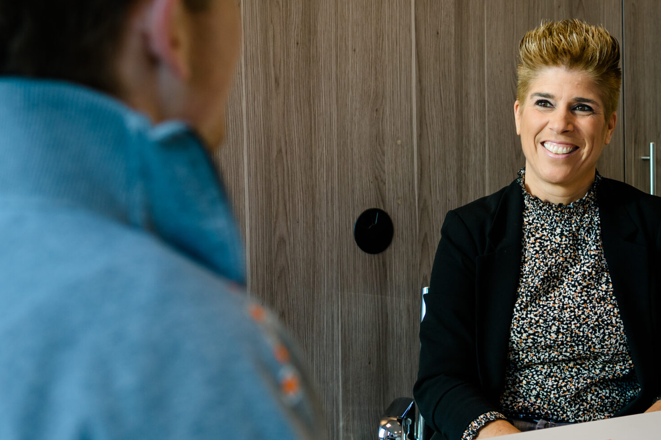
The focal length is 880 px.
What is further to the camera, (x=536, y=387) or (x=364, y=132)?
(x=364, y=132)

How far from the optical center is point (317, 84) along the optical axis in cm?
222

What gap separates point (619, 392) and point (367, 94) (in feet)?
3.21

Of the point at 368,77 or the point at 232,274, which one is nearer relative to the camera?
the point at 232,274

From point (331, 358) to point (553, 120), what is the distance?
825mm

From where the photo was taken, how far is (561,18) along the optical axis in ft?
8.26

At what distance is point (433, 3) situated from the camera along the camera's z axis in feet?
7.69

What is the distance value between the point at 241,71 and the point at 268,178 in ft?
0.87

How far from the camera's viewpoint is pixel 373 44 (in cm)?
228

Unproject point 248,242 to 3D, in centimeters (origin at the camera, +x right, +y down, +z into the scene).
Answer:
(-20, 5, 214)

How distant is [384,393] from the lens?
7.59 feet

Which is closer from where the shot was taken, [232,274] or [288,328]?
[232,274]

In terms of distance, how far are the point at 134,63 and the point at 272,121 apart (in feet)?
5.51

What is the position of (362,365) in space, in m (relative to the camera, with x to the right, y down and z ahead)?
(0.08, 0.38, 2.28)

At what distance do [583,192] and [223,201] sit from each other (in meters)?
1.57

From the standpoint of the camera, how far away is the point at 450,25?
2.37 meters

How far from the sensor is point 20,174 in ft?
1.53

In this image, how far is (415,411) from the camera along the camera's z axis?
6.16 ft

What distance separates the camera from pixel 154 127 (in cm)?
47

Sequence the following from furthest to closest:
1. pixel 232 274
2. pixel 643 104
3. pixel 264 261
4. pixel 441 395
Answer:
pixel 643 104
pixel 264 261
pixel 441 395
pixel 232 274

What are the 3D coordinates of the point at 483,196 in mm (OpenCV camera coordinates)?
(425, -66, 2435)

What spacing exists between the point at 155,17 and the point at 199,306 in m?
0.18

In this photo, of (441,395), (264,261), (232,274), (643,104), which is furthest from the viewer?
(643,104)
